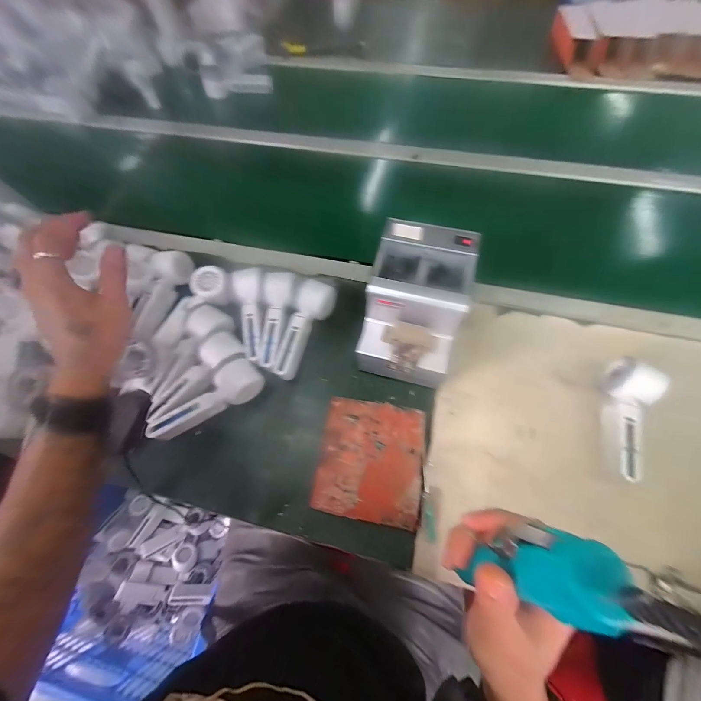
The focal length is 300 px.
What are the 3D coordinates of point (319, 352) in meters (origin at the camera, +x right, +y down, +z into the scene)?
(-0.050, 0.004, 0.494)

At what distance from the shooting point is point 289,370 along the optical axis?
45.9cm

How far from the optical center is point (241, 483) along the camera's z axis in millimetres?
429

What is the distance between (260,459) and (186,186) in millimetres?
630

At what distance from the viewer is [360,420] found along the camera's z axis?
407mm

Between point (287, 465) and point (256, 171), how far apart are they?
79.9cm

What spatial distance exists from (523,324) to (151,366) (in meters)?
0.571

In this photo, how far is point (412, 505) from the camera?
369 millimetres

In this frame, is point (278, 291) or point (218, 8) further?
point (218, 8)

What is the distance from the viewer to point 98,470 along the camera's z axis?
31.4cm

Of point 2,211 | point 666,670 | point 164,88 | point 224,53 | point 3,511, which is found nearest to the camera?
point 3,511

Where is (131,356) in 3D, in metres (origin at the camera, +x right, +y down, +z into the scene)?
(-0.309, 0.009, 0.426)

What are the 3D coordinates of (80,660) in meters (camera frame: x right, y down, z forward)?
(-0.591, 0.677, 0.659)

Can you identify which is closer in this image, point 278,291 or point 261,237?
point 278,291

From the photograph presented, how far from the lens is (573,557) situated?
0.146 metres

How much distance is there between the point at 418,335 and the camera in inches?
15.73

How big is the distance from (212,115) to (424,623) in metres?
1.337

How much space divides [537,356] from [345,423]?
32.2cm

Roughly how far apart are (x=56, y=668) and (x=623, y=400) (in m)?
1.149

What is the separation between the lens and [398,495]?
0.371 meters

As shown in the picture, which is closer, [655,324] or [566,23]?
[655,324]

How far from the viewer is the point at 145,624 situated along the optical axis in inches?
29.50

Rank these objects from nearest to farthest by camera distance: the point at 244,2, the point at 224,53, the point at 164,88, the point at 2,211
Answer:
the point at 2,211 < the point at 224,53 < the point at 164,88 < the point at 244,2
